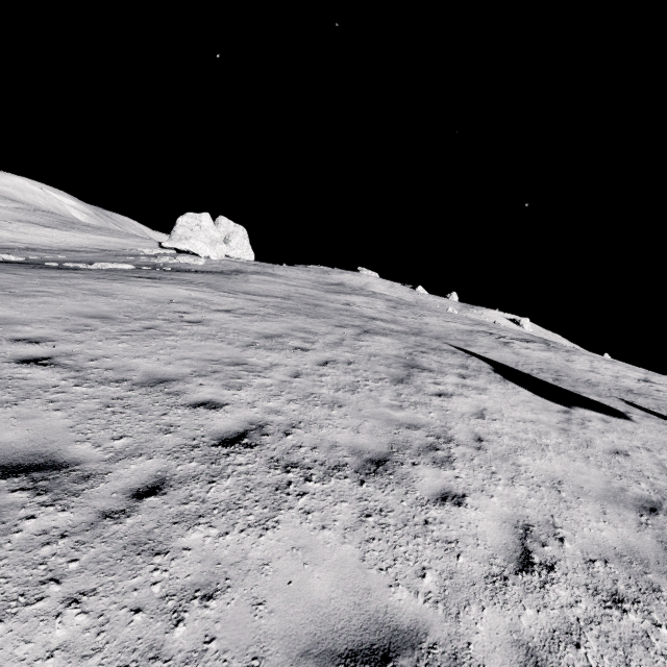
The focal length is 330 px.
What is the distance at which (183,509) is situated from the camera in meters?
3.67

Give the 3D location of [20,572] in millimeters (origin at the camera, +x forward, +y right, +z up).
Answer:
(2727, -2560, -1955)

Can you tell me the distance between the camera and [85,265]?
1675cm

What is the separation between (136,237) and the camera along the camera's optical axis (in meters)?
54.9

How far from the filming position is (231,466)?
4.47m

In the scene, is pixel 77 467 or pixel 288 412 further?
pixel 288 412

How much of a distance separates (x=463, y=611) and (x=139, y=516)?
11.2ft

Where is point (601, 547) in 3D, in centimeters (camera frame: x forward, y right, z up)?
(458, 368, -294)

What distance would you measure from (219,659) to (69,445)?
316cm

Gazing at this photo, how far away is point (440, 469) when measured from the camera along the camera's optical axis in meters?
5.48

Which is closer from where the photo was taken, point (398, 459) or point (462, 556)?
point (462, 556)

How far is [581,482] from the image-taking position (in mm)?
6102

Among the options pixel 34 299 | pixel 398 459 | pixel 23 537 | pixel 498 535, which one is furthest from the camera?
pixel 34 299

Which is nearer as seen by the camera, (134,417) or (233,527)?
(233,527)

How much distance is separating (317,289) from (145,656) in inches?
947

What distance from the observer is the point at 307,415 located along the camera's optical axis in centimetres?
618

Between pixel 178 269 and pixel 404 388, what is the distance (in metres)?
22.2

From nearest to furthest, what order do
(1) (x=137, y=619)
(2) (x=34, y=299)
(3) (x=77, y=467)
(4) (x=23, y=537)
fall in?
(1) (x=137, y=619)
(4) (x=23, y=537)
(3) (x=77, y=467)
(2) (x=34, y=299)

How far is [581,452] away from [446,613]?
5.96m

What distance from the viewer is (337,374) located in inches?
332

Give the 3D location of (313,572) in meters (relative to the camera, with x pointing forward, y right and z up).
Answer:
(3.31, -0.20, -2.37)

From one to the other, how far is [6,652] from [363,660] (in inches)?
99.6

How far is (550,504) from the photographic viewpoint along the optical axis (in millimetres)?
5238
